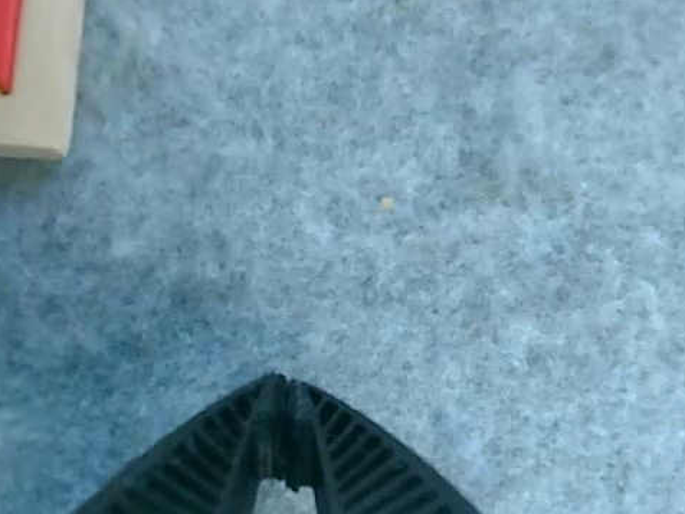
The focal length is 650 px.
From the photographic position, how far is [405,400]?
134mm

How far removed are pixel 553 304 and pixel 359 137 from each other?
55 millimetres

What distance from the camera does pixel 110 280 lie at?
0.13 metres

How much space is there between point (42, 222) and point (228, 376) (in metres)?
0.05

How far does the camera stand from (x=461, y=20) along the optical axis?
0.15 meters

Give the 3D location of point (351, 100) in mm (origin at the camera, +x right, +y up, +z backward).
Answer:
(2, 34, -141)

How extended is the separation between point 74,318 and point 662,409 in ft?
0.41

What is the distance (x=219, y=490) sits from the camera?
9.5 centimetres

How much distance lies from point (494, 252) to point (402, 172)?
26 mm

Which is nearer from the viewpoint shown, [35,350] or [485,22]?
[35,350]

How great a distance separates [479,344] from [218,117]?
0.07 meters

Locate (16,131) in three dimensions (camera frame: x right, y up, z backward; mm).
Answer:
(-61, 23, -121)

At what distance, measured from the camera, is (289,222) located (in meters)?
0.14

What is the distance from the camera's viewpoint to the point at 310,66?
14.1 centimetres

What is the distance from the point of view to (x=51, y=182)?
5.17 inches

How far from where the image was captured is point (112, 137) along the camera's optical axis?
134 millimetres

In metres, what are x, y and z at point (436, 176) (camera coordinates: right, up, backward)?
(0.020, 0.017, -0.141)

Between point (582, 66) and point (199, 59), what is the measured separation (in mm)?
84

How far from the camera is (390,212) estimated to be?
0.14m
